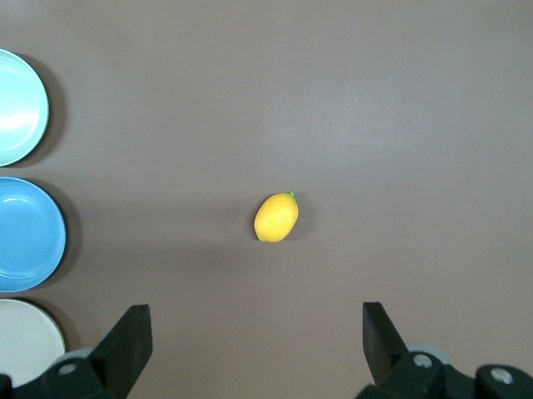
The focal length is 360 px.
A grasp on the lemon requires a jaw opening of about 6.7 cm.
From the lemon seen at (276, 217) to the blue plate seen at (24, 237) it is 44.5 cm.
